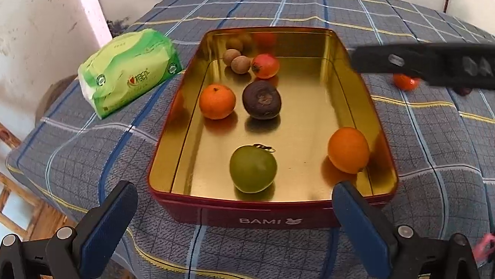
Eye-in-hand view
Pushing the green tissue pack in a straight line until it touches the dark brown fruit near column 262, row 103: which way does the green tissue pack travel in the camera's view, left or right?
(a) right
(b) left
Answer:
a
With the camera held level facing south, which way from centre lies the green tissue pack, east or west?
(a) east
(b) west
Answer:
a
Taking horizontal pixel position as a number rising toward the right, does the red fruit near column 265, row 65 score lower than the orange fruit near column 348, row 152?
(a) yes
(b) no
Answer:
a
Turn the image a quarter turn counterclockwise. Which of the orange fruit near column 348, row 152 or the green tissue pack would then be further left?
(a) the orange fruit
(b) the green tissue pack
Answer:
b
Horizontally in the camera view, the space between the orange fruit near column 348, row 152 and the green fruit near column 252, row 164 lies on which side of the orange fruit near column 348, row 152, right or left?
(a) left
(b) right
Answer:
a
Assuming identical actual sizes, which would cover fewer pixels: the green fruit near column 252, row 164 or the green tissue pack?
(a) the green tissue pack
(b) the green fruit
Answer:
a
